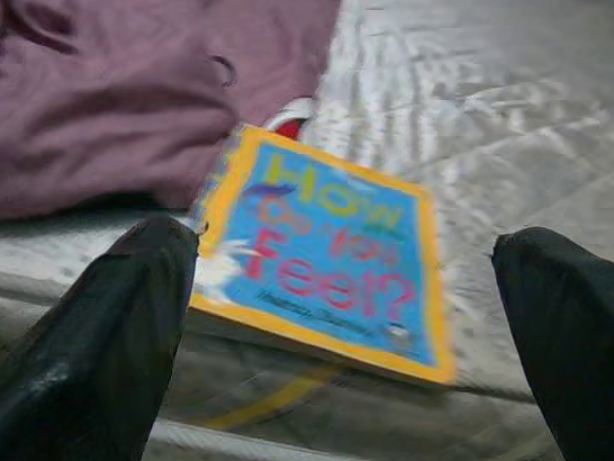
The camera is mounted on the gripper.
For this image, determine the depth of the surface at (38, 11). Somewhere near 12.1 inches.
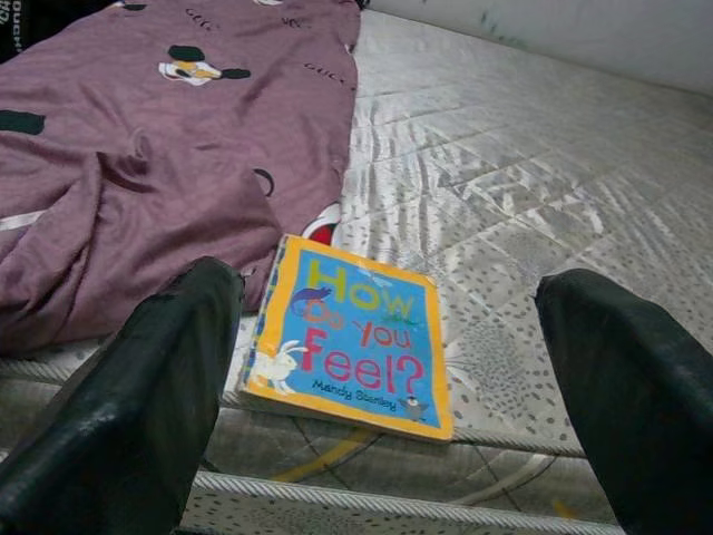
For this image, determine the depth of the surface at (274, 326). Somewhere near 14.4 inches.
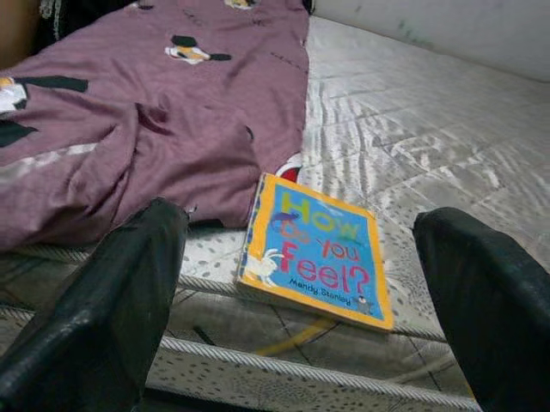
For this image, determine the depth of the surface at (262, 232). Somewhere near 15.1 inches.
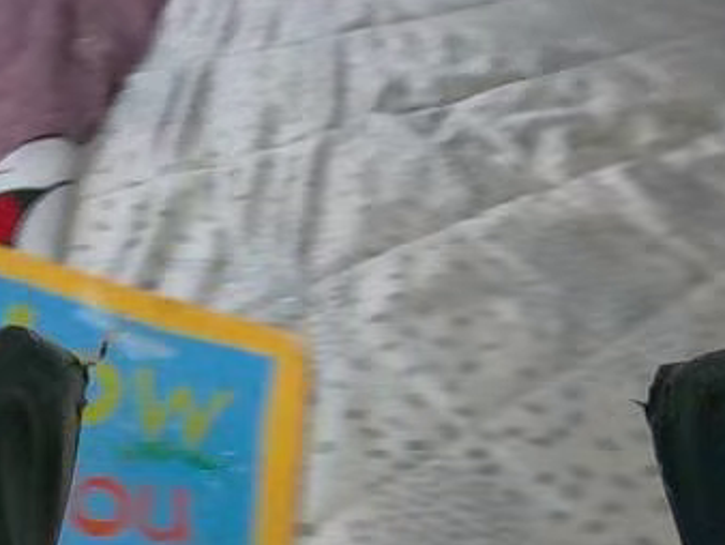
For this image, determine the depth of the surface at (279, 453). Somewhere near 11.3 inches.
